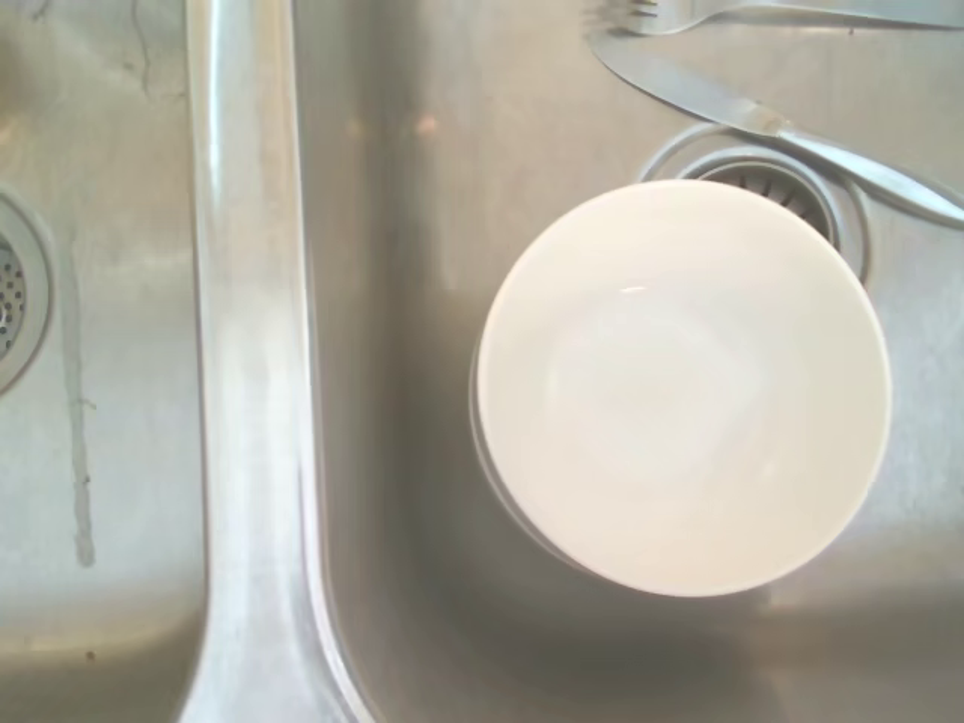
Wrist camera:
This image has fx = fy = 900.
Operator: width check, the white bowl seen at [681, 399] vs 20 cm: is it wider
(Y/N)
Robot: N
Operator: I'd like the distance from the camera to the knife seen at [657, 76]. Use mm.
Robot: Around 449 mm
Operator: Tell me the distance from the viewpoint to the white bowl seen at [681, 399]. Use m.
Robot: Around 0.365 m
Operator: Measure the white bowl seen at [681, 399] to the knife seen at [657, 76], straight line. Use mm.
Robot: Around 178 mm
